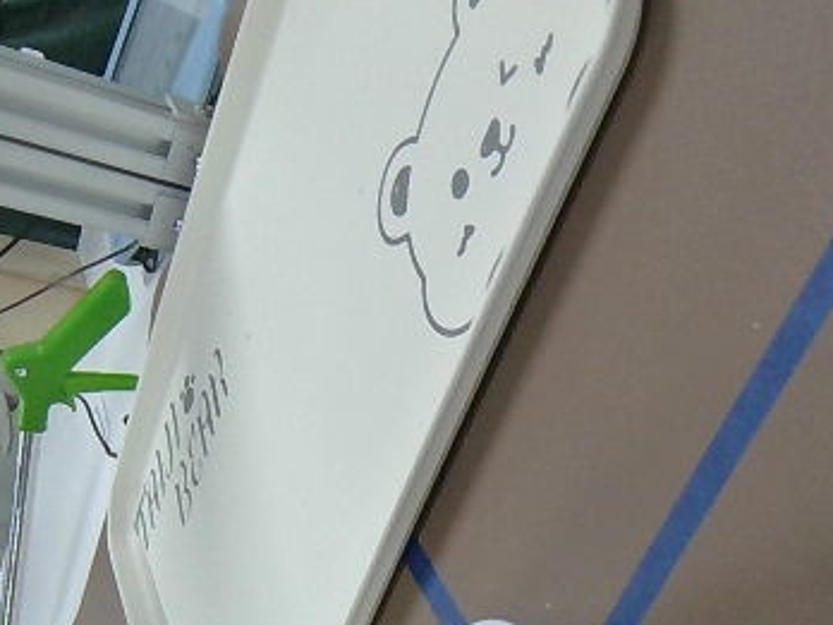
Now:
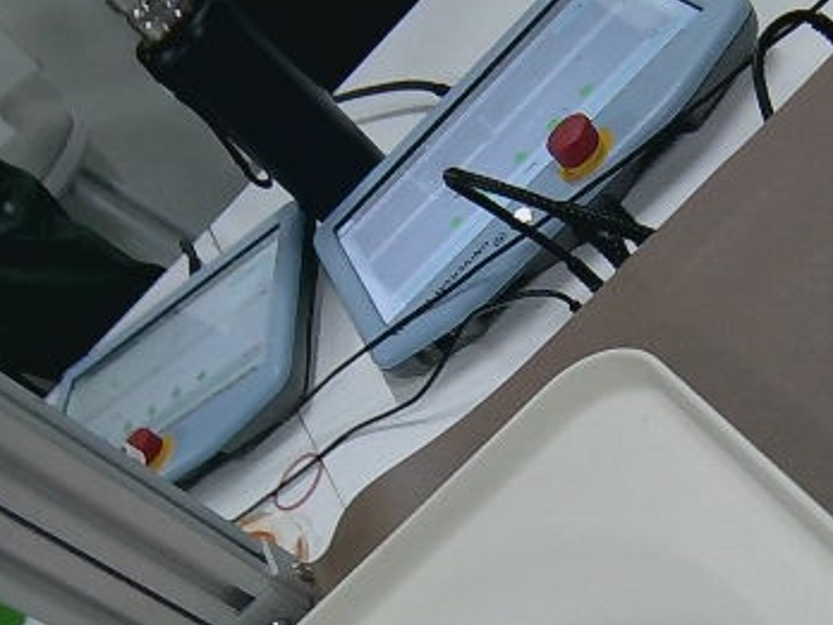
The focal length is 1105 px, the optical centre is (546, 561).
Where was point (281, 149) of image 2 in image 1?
out of view
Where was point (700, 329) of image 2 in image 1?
out of view
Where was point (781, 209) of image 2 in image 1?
out of view
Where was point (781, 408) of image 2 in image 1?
out of view
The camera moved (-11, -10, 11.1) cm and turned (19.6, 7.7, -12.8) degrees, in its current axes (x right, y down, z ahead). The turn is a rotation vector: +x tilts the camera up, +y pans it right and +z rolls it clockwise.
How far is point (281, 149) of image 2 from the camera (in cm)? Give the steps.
Match in image 1: out of view, so can't triangulate
Estimated depth ≈ 75.4 cm
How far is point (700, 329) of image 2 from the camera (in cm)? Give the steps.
Match in image 1: out of view, so can't triangulate
Estimated depth ≈ 38.1 cm
